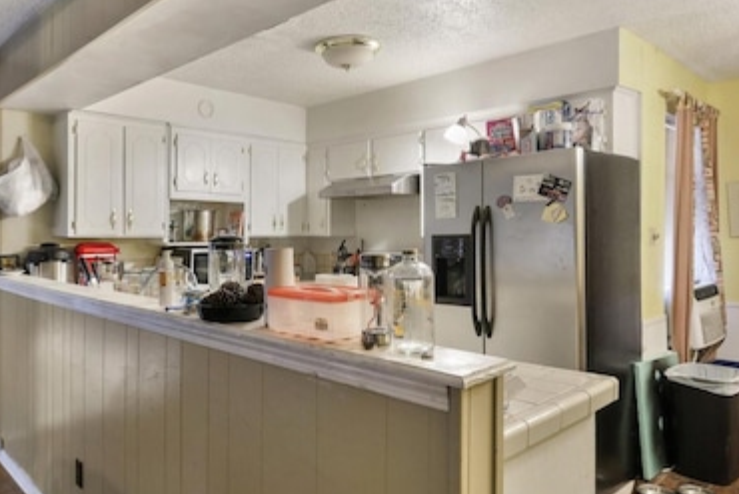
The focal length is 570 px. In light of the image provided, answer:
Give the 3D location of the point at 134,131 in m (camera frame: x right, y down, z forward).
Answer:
(-1.66, -0.81, 3.77)

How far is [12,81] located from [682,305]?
420 centimetres

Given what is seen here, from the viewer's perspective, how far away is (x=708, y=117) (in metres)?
4.19

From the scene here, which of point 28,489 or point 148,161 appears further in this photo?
point 148,161

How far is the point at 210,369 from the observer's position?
1575mm

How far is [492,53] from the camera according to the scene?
3.63m

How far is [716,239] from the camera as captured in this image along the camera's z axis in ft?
13.8

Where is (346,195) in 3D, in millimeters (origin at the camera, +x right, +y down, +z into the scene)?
(-200, -408, 4408)

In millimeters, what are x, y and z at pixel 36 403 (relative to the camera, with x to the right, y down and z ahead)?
(-1663, 778, 2652)

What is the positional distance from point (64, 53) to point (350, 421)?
2.17m

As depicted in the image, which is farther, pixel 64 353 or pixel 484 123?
pixel 484 123

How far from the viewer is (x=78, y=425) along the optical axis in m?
2.25

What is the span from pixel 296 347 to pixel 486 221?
6.97 feet

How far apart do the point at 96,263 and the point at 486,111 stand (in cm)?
274

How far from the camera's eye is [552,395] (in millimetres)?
1408

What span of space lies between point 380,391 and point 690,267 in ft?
10.8

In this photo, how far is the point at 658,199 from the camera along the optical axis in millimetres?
3619

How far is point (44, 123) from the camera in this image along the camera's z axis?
11.6 feet

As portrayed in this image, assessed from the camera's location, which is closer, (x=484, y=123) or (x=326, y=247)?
(x=484, y=123)

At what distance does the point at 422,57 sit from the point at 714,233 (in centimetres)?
236

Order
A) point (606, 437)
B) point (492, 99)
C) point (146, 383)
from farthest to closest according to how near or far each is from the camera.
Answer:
point (492, 99), point (606, 437), point (146, 383)

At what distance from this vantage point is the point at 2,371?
3.12 m

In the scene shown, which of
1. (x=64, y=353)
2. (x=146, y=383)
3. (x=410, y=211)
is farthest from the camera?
(x=410, y=211)
